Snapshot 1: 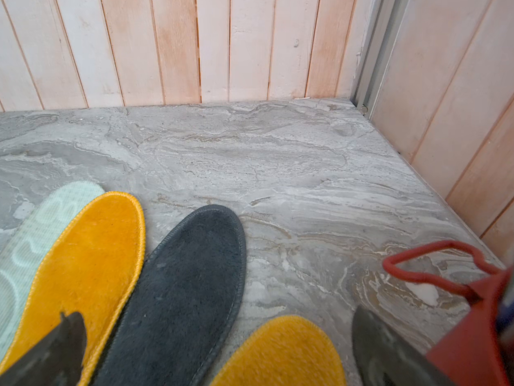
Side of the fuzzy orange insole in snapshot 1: left.
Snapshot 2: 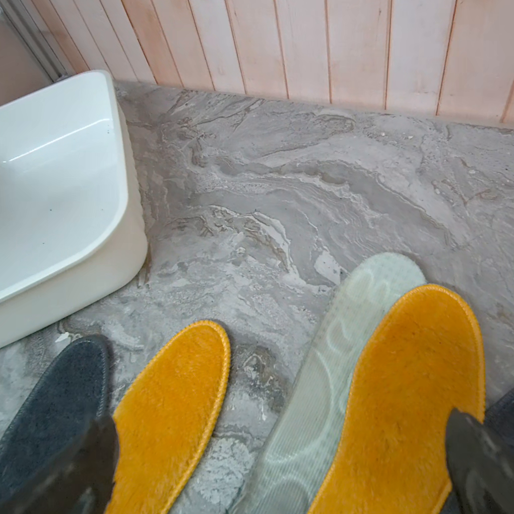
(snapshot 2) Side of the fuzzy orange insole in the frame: left.
